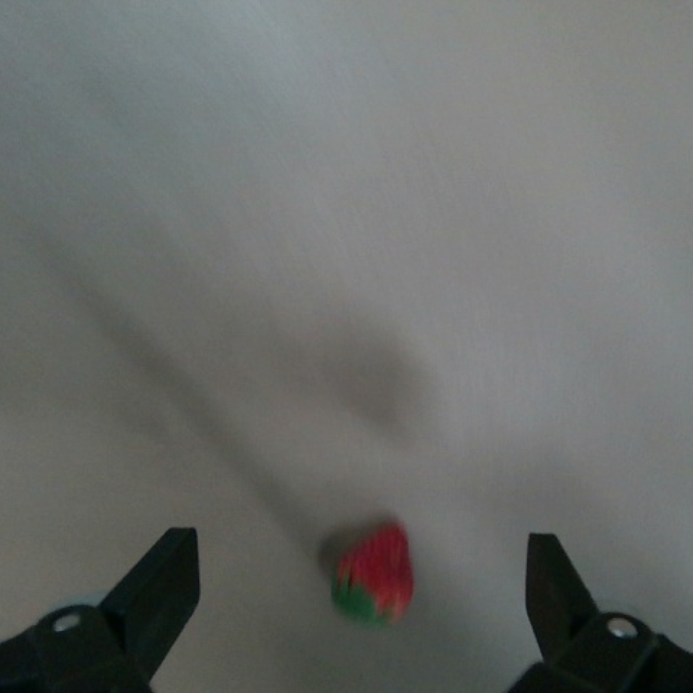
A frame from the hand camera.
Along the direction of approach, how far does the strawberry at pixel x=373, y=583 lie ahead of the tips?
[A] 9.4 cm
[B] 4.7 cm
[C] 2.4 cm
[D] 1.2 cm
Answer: B
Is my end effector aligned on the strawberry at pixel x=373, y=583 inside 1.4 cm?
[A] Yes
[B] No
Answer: B
